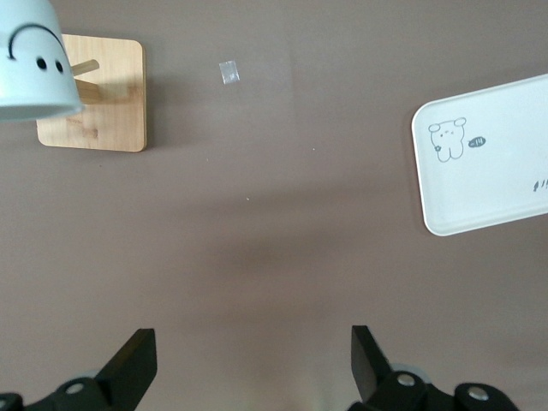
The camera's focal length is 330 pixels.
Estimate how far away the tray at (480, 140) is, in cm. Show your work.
Physical span ≈ 22.3 cm
Edges: (473, 91), (502, 222)
Apparent span = √((502 − 473)² + (222 − 91)²) = 134 px
Depth = focal length × physical span / apparent span = 330 × 22.3 / 134 = 54.9 cm
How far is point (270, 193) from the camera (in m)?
0.537
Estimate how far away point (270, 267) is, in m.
0.567
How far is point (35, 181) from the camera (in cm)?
52.5
